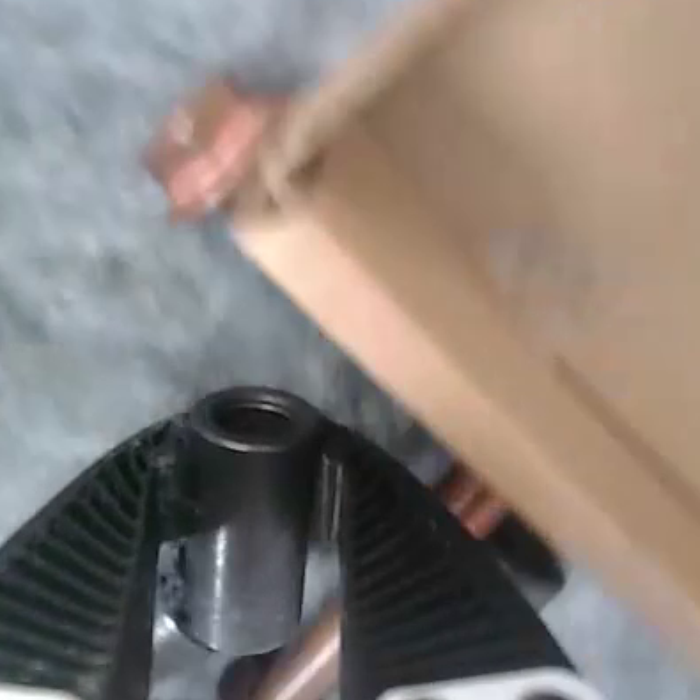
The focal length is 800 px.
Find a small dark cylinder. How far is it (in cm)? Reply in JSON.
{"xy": [248, 454], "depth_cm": 10.7}
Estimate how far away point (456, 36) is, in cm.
10.5
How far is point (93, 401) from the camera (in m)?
0.12
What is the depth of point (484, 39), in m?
0.10
